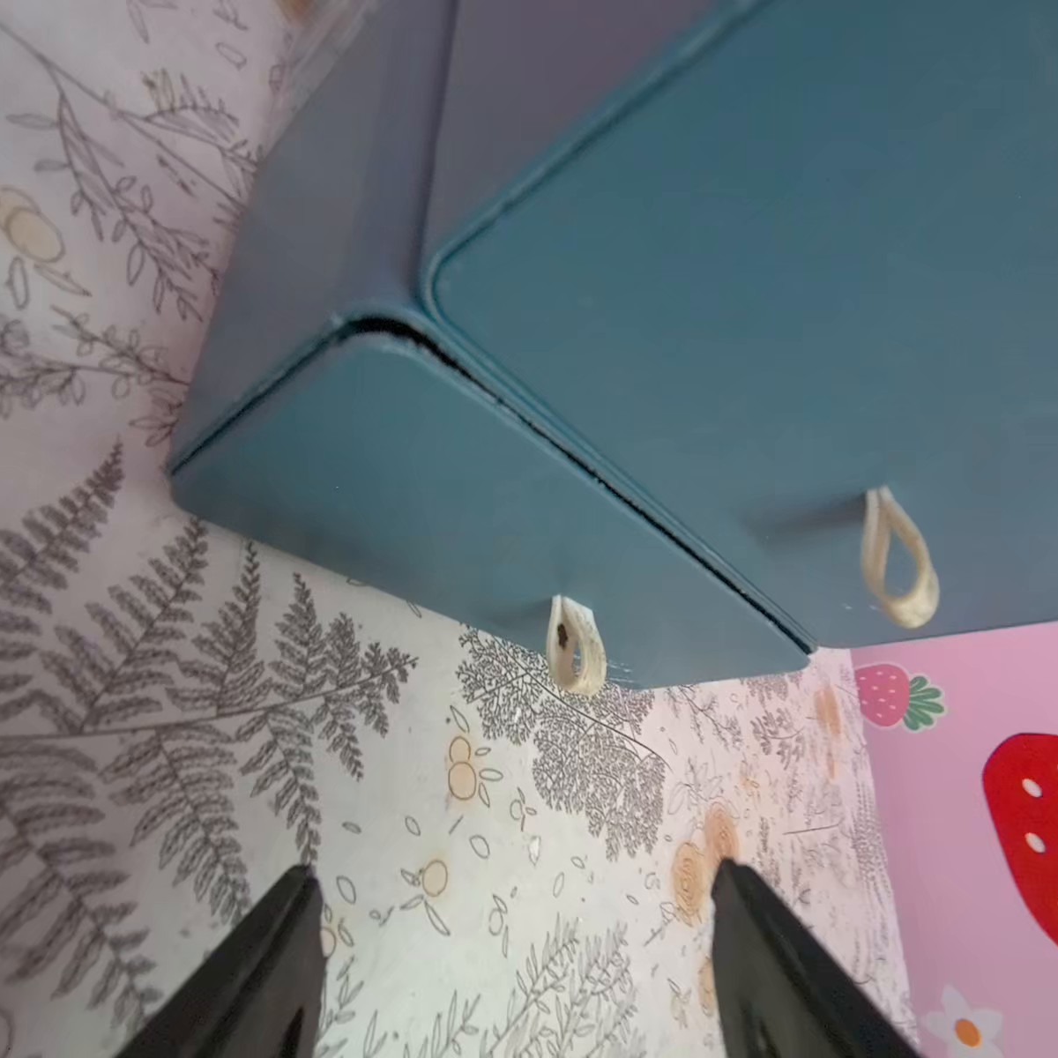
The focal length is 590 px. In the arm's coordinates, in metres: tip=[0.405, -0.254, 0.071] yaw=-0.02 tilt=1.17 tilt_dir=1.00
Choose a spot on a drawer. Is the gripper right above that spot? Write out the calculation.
Drawer: pixel (376, 468)
Spot straight below the gripper: (329, 875)
Error right in the image ~ -0.031 m (measured parallel to the ground, though from here the point appears right of the landing spot)
Error up in the image ~ 0.060 m
Image right, in the arm's axes = (cos(yaw), sin(yaw)) = (cos(-0.02), sin(-0.02)) = (1.000, -0.020)
Image up, in the arm's axes = (-sin(yaw), cos(yaw)) = (0.020, 1.000)
Move = error right * image right + error up * image up = -0.031 * (1.000, -0.020) + 0.060 * (0.020, 1.000) = (-0.030, 0.061) m
New position = tip + move = (0.405, -0.254) + (-0.030, 0.061) = (0.375, -0.193) m
Length of the move = sqrt((-0.030)**2 + 0.061**2) = 0.068 m
Lined up (within 0.02 m)? 0.068 >= 0.02, so no
